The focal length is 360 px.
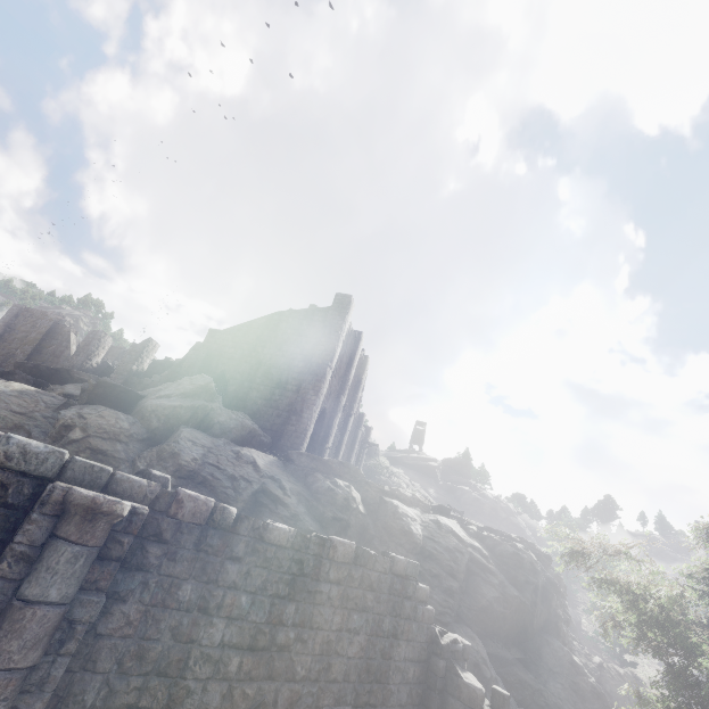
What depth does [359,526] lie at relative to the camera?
17.2 meters

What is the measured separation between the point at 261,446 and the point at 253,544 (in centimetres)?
1484

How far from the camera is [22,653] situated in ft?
13.9

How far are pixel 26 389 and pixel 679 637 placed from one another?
28.0 m

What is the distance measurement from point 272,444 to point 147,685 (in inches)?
668

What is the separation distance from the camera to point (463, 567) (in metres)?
17.4

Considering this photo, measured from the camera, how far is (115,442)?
1559 cm

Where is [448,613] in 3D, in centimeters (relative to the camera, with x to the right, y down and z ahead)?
(408, 1127, 1576)

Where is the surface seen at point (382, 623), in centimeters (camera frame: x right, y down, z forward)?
(66, 627, 849)

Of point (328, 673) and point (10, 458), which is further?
point (328, 673)

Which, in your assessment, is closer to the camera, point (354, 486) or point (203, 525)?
point (203, 525)

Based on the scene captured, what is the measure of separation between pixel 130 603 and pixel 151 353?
27067 millimetres

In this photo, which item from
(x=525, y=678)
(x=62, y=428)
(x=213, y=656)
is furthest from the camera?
(x=525, y=678)

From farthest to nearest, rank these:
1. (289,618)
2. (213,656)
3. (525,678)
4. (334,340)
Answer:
(334,340) → (525,678) → (289,618) → (213,656)

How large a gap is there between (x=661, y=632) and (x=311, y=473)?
13.5m

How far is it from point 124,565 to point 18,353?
34.5m

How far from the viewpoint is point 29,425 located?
16727mm

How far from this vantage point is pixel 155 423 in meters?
17.3

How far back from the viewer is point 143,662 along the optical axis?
545 cm

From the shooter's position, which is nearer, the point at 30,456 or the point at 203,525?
the point at 30,456

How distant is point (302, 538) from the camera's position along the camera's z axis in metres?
7.45

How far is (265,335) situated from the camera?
90.1 ft

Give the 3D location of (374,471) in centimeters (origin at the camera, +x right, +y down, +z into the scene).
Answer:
(252, 1465, 4521)
